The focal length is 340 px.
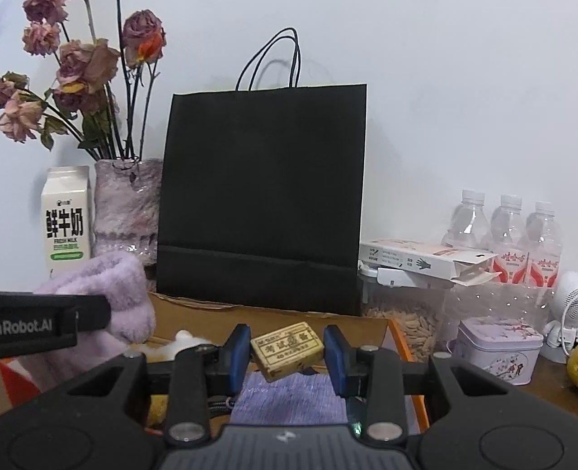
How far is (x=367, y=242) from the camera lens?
39.6 centimetres

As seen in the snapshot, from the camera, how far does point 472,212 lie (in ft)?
1.323

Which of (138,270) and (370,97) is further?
(370,97)

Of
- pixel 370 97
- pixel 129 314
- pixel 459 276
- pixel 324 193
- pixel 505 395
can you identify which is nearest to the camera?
pixel 505 395

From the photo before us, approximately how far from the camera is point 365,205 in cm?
46.5

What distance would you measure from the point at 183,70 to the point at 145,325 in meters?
0.461

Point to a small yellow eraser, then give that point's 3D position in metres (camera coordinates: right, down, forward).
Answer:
[288,350], at (0.000, 0.050, 0.139)

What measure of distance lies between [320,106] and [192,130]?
0.158 m

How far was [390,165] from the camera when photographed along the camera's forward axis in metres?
0.451

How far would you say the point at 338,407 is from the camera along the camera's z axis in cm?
23.5

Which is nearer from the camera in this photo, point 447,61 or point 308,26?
point 447,61

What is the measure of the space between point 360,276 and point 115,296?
264 mm

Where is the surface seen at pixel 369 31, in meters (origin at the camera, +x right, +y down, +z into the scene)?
(0.120, -0.305, 0.428)

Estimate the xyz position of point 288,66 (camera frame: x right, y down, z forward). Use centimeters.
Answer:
(-0.1, -25.3, 46.1)

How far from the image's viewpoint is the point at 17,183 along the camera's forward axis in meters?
0.611

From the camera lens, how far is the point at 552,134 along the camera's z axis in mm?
384

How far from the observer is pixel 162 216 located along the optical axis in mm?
407

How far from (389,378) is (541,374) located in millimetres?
424
